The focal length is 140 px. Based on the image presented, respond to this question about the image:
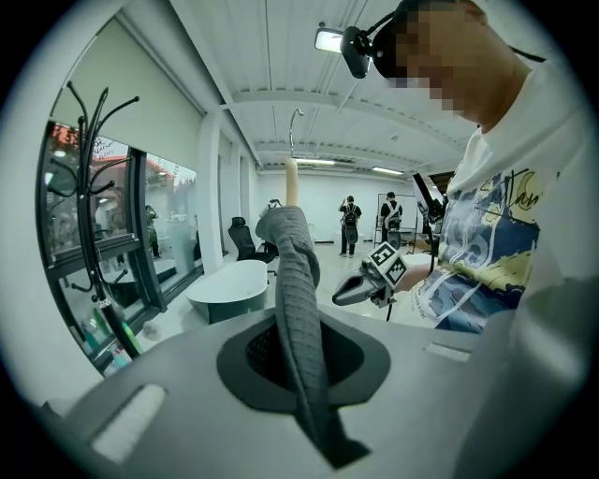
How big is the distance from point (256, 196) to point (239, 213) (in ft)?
6.847

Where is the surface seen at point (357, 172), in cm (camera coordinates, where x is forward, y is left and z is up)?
(476.4, -217.4, 240.8)

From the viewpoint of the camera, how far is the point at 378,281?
295mm

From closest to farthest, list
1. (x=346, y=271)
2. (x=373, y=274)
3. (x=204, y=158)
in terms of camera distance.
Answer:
(x=373, y=274) < (x=204, y=158) < (x=346, y=271)

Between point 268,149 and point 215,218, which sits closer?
point 215,218

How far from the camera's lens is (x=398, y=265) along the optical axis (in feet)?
0.912

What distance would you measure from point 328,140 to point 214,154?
8.805 feet

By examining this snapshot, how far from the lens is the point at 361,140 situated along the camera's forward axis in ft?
9.369

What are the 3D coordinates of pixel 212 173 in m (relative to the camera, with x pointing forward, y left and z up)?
(1.517, 1.078, 0.797)

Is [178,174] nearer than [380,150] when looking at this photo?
Yes

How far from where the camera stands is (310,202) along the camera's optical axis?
496.6 centimetres

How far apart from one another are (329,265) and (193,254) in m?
2.733

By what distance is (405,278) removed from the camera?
0.303m

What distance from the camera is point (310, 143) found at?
317.8cm

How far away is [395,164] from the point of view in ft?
11.966

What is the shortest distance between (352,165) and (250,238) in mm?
4049

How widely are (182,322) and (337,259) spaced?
11.085ft

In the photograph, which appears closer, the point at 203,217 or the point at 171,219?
the point at 171,219

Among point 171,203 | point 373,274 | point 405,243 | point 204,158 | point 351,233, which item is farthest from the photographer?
point 405,243

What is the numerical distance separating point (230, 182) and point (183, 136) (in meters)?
1.421

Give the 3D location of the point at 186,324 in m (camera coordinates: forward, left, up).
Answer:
(0.879, 0.941, -0.736)

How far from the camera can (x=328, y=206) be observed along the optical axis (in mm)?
5072

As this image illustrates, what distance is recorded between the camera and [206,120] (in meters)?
1.300
